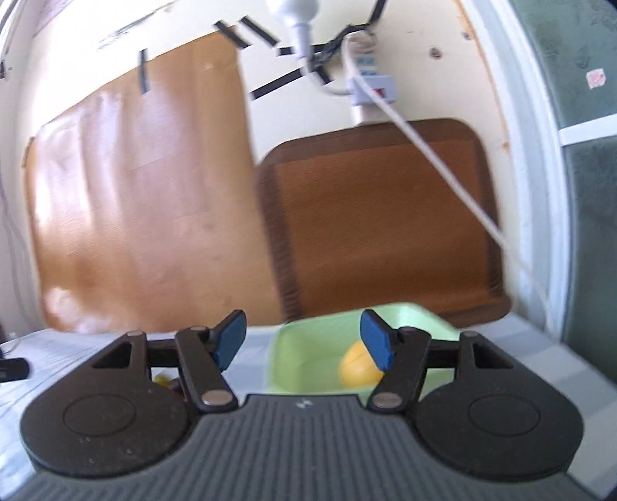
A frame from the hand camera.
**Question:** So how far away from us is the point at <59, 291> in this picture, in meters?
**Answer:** 0.595 m

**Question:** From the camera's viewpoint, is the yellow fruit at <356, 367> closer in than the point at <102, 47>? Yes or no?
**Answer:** Yes

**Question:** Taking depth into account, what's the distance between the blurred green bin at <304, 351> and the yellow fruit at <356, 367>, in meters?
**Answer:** 0.121 m

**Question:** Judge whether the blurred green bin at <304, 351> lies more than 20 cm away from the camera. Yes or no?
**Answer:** Yes

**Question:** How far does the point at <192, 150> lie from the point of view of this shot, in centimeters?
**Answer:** 47.4 cm

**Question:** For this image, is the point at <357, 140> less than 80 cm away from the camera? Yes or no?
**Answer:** Yes

